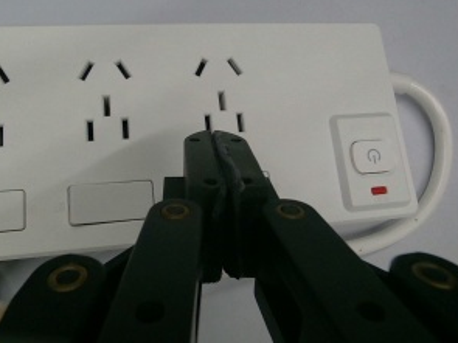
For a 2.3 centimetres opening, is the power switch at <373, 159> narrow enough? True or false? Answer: True.
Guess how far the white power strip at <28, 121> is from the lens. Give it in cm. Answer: 11.9 centimetres.
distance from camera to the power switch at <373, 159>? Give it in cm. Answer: 12.9 centimetres.
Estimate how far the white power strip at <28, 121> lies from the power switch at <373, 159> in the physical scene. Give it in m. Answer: 0.129 metres.
